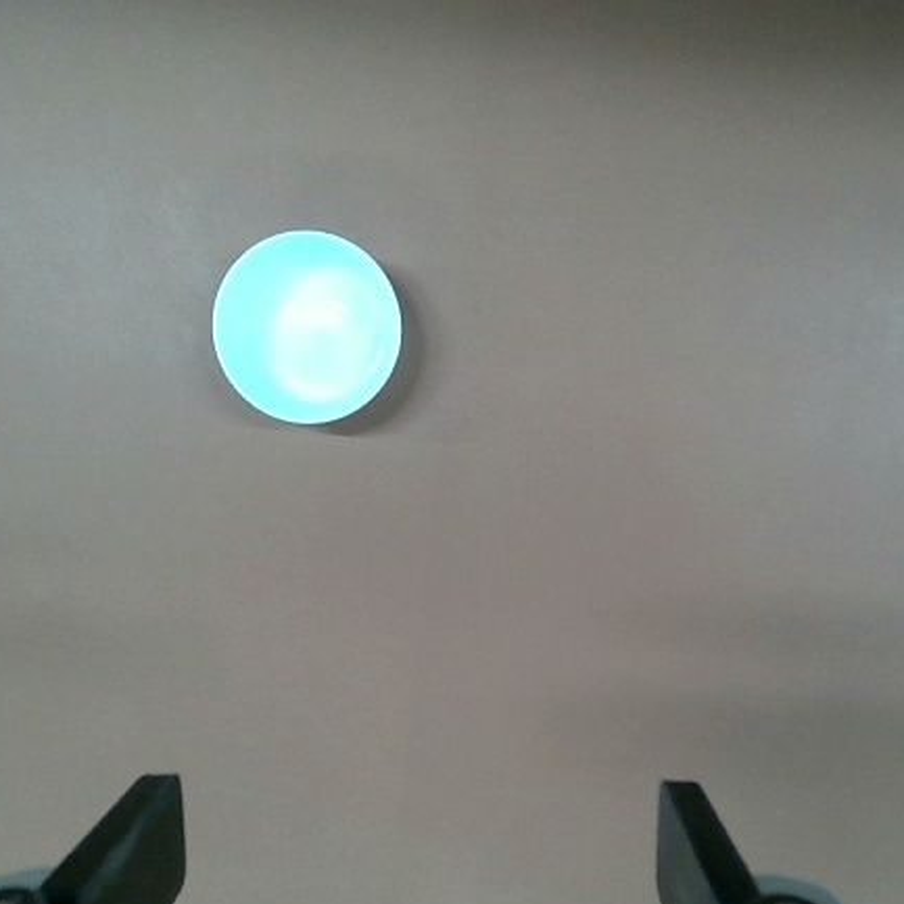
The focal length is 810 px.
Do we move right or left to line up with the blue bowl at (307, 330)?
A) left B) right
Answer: A)
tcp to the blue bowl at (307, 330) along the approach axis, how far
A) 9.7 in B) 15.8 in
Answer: B)
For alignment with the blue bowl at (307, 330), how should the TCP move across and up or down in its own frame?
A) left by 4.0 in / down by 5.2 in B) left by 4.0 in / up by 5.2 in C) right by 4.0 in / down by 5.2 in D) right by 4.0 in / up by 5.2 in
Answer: B)
